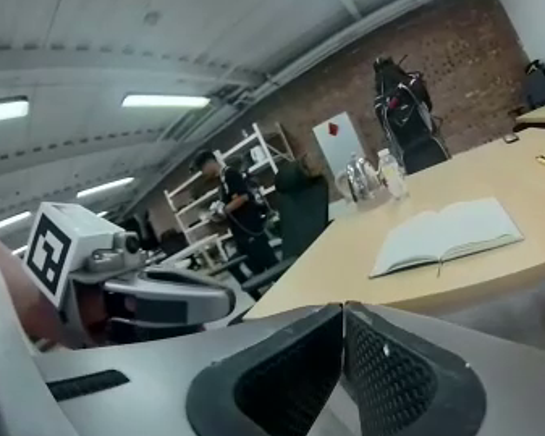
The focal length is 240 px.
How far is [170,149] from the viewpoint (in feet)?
16.81

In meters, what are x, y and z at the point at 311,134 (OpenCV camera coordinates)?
(0.596, -1.356, 3.805)

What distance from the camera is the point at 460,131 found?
2502 mm

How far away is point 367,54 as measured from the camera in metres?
2.86

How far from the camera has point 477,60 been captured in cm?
203.3

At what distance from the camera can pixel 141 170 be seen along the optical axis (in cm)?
551.3

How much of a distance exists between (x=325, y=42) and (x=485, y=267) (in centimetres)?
367.4

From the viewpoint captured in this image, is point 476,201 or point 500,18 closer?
point 476,201

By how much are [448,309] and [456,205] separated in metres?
0.29

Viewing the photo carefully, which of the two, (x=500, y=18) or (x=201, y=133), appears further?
(x=201, y=133)

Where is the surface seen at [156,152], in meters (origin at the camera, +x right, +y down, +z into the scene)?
(-2.456, -1.288, 4.986)

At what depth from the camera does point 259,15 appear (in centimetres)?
230.9

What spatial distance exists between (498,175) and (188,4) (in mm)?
2764

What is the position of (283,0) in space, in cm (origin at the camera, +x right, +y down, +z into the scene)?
(-2.0, -237.6, 213.1)

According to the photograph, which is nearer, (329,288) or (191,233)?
(329,288)

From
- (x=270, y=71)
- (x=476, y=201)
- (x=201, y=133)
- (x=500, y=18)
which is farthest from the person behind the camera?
(x=201, y=133)

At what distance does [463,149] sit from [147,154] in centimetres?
565.6

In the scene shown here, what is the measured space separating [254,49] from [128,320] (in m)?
3.69

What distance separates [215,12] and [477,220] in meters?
2.92

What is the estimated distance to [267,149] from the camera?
3621 millimetres

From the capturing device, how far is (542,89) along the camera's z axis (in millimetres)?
1399

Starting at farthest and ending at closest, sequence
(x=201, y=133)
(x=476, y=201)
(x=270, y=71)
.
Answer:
(x=201, y=133)
(x=270, y=71)
(x=476, y=201)

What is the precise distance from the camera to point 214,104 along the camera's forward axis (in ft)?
13.14
